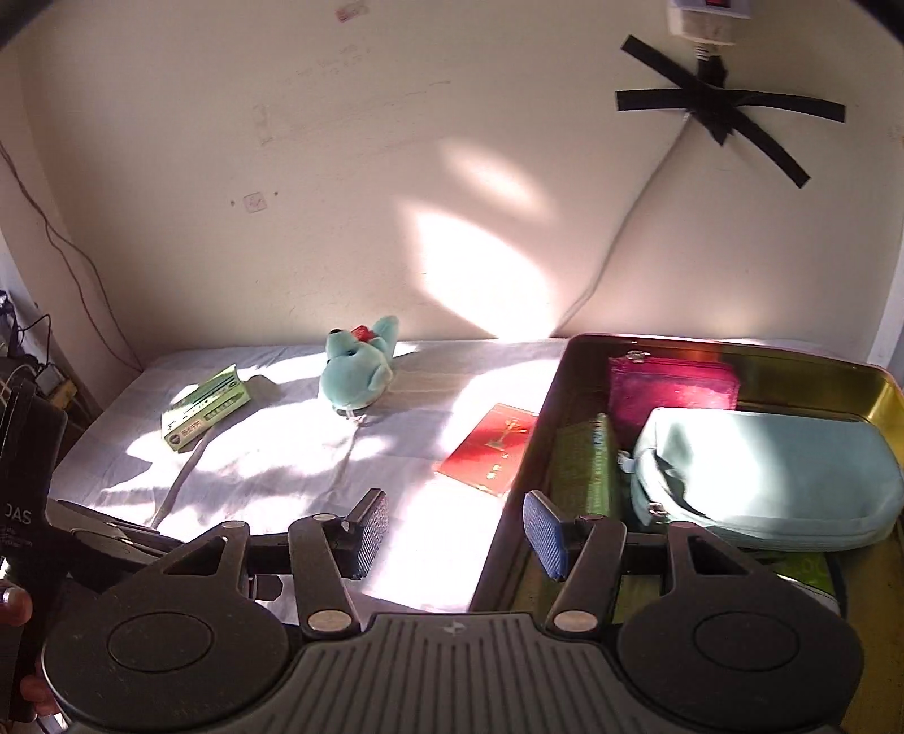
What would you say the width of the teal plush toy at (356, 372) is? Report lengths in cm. I'd put it at 6.8 cm.
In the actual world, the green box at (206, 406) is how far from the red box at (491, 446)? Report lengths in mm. The distance is about 346 mm.
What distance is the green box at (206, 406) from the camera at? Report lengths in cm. Looks like 43.3 cm.
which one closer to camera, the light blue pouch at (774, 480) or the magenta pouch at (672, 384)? The nearer one is the light blue pouch.
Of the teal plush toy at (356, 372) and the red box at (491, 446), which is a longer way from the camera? The teal plush toy lies farther out.
